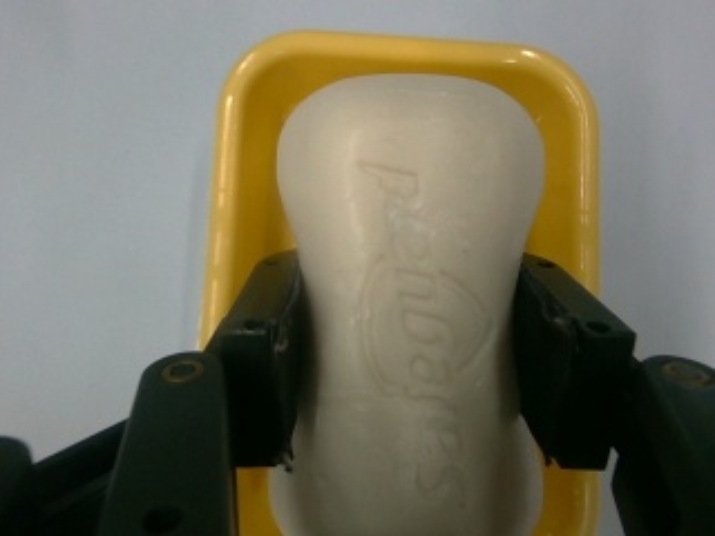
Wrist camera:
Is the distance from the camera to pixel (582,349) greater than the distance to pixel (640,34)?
no
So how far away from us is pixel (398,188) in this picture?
2.8 inches
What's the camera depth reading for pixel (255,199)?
4.9 inches
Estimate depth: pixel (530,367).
3.1 inches
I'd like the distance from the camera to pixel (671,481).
2.2 inches
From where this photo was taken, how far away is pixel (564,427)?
2.8 inches
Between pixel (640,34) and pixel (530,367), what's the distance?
5.5 inches
